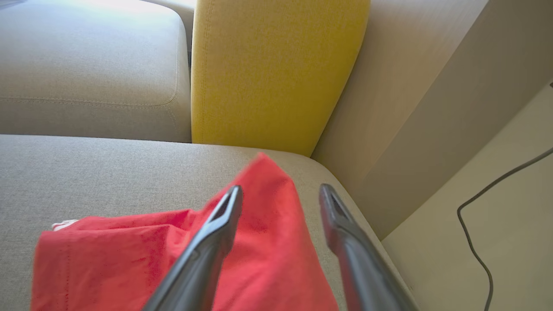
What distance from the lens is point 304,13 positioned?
1.061ft

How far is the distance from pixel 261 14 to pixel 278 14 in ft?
0.09

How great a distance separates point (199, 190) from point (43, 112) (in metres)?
0.36

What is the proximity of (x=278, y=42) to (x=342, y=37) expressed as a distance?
4.17 inches

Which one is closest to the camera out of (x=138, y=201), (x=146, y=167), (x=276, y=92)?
(x=138, y=201)

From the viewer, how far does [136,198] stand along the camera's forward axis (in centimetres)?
24.8

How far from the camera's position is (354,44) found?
35.7 centimetres

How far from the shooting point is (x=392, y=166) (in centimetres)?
41.1

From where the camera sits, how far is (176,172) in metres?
0.30

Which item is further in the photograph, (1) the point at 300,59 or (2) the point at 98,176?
(1) the point at 300,59

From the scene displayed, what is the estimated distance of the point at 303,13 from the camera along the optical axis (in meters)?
0.32

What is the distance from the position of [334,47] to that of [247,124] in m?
0.21

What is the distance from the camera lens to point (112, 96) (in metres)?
0.40

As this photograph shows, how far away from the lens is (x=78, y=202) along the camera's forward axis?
0.22 metres

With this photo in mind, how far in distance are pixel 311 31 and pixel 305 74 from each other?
0.211 feet

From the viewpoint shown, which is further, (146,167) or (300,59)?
(300,59)

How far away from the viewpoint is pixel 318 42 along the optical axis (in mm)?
349

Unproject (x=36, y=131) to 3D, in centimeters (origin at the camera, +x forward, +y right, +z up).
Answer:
(36.8, -43.7, 7.6)

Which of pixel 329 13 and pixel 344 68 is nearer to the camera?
pixel 329 13

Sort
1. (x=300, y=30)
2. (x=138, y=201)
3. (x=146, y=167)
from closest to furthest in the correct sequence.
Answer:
(x=138, y=201) → (x=146, y=167) → (x=300, y=30)

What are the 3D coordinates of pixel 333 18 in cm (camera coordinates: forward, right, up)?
(33.1, 9.0, 24.4)

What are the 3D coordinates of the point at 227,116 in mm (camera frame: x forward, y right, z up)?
(428, -100, 113)

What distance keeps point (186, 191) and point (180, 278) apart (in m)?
0.23
